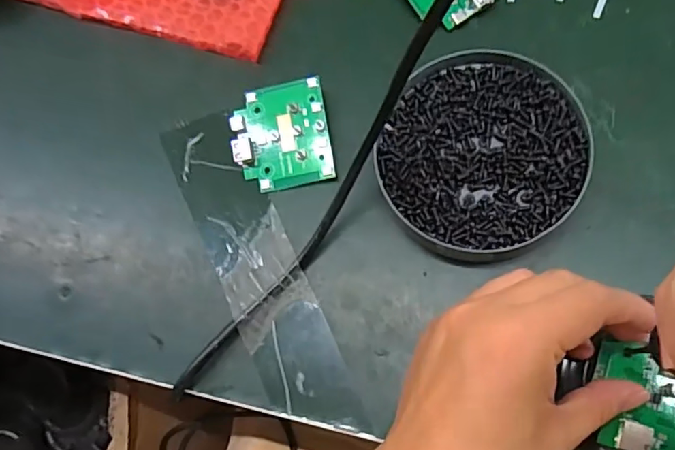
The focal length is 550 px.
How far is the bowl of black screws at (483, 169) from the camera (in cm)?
29.6
